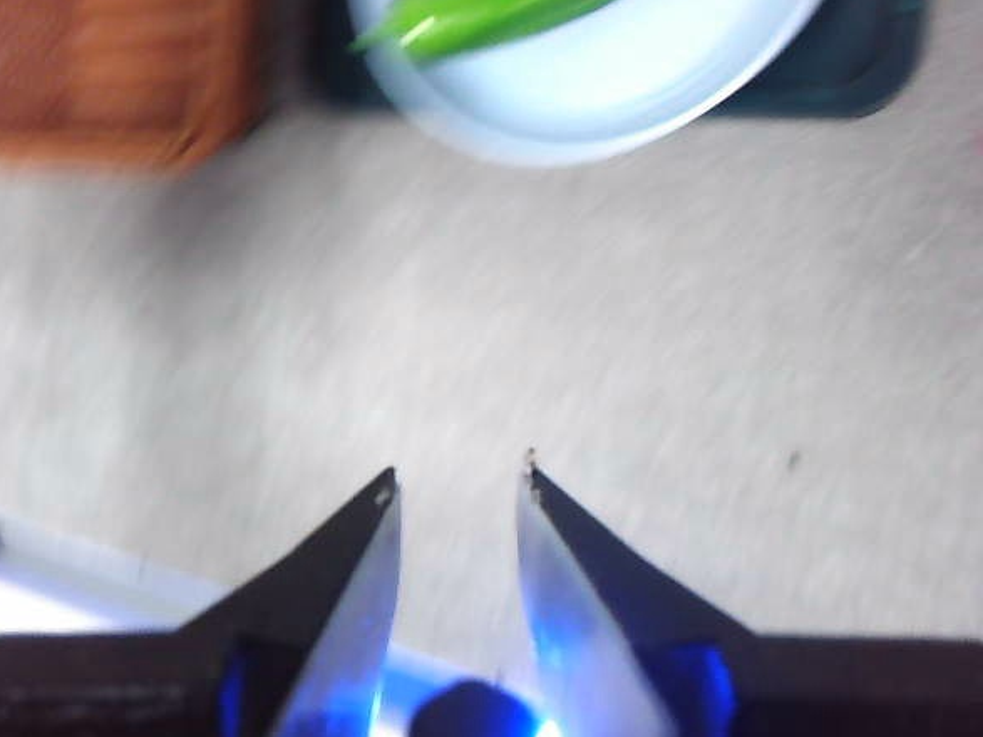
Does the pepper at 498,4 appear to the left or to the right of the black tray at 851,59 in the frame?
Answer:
Left.
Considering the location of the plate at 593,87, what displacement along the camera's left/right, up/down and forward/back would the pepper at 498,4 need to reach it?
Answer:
Right by 4.1 centimeters, down by 2.8 centimeters, forward by 1.6 centimeters.
